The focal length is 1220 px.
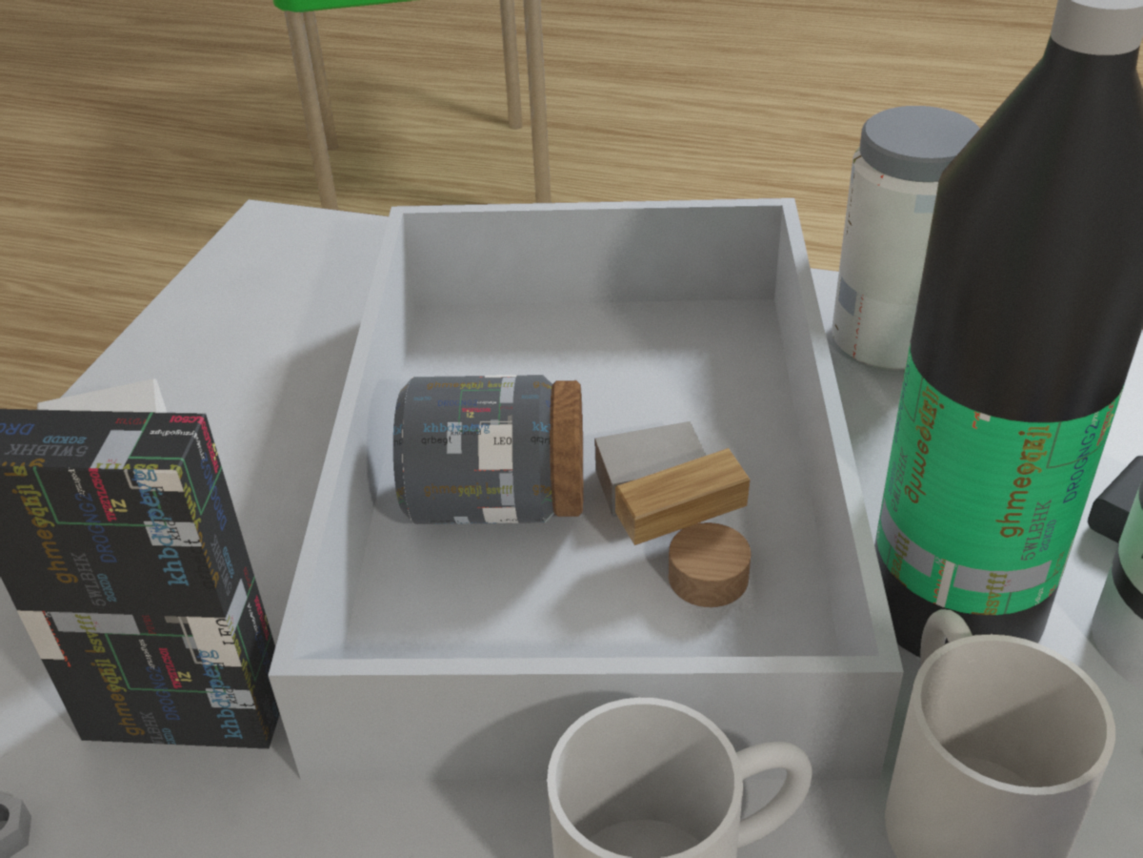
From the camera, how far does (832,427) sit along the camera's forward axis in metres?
0.61

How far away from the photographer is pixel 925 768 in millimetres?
469

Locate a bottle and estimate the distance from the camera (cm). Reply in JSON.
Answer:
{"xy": [1020, 337], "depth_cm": 46.4}

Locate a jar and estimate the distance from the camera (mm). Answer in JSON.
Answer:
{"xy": [489, 449], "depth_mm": 618}

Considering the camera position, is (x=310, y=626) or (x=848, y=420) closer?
(x=310, y=626)

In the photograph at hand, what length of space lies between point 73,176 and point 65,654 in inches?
84.36

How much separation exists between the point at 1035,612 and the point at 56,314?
1.87 meters

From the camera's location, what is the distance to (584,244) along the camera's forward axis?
80.1 cm

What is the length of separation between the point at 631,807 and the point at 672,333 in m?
0.36

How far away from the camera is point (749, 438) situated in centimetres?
71.8

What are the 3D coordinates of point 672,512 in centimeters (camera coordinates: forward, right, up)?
(62.0, 5.1, -4.2)

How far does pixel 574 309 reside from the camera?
2.705 ft

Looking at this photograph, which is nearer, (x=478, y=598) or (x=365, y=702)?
(x=365, y=702)

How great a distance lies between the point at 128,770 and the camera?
0.56 metres

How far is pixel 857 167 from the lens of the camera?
0.70 m

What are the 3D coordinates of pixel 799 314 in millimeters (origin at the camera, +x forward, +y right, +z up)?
(711, 133, 67)

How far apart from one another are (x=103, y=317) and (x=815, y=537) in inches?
66.62

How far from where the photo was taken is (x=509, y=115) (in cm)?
251.1

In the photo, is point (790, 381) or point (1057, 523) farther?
point (790, 381)
